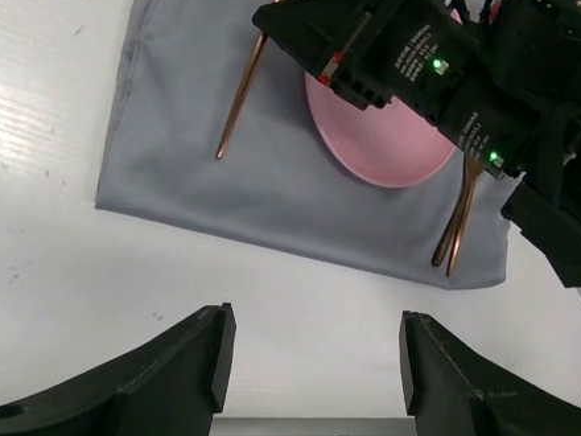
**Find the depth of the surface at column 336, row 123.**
The depth is 0.472 metres.

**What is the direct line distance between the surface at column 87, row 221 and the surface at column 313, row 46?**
They're about 0.200 metres apart.

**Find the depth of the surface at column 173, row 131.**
The depth is 0.404 metres.

